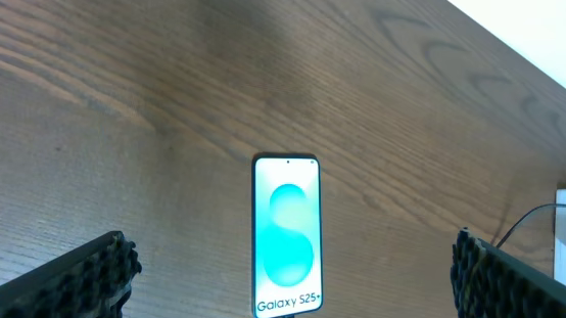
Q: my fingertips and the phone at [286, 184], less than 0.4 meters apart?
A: yes
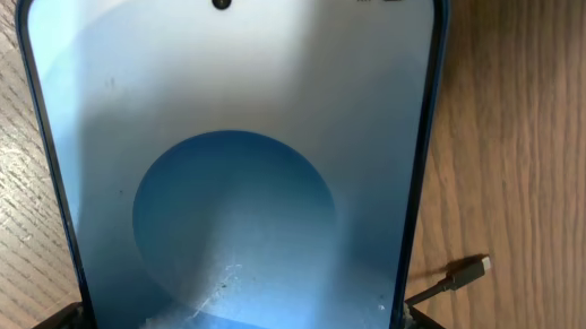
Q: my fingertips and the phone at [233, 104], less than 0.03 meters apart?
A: no
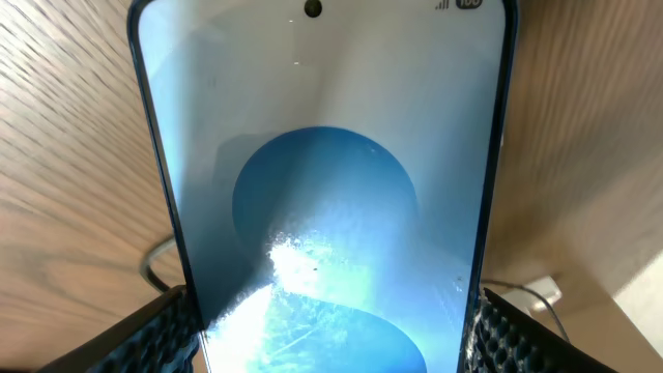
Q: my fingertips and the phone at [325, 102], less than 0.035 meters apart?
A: no
